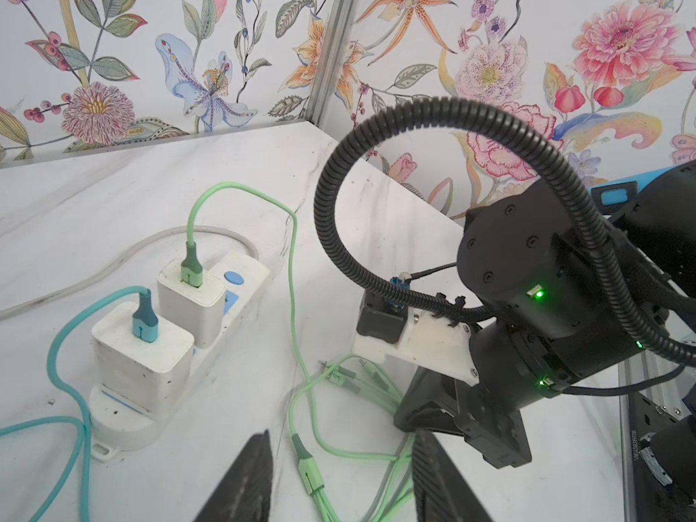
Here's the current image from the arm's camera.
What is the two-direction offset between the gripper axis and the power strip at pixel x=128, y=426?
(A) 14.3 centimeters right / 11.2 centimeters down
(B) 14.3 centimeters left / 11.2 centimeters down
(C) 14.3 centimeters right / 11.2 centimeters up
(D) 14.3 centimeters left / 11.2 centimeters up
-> B
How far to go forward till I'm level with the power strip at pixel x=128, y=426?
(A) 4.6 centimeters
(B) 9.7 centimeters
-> B
